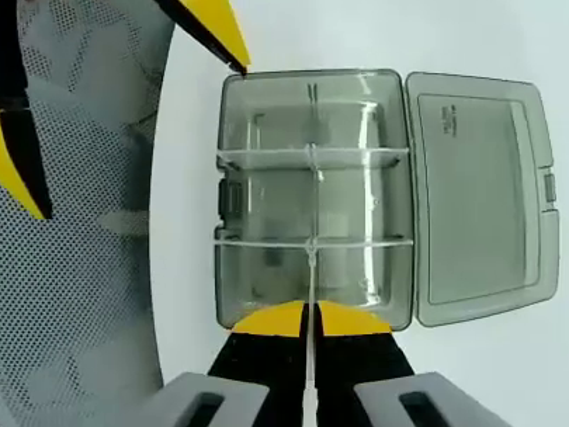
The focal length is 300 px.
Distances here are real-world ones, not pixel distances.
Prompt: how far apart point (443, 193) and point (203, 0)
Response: 177 mm.

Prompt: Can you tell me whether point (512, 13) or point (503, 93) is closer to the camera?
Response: Point (503, 93).

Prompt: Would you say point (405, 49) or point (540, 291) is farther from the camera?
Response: Point (405, 49).

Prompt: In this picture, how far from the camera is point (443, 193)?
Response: 177 mm.

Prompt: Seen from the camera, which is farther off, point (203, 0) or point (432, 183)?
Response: Point (432, 183).

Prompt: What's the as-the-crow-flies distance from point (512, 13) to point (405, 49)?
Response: 158 mm.

